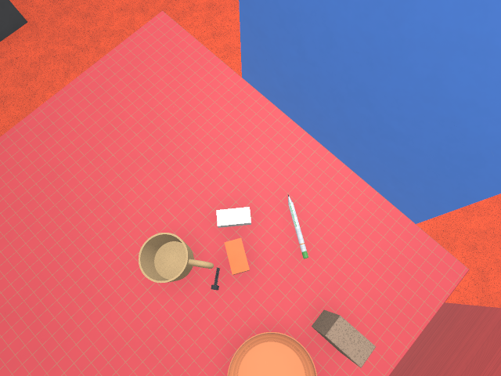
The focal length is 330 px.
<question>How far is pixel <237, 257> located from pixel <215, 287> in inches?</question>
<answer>2.8</answer>
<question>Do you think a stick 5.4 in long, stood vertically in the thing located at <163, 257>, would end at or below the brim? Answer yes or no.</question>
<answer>No.</answer>
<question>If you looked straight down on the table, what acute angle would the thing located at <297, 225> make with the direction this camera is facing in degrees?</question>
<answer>14</answer>
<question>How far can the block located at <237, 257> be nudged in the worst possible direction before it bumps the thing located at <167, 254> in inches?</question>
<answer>1.1</answer>
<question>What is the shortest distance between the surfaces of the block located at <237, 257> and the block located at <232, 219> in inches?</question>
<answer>1.1</answer>
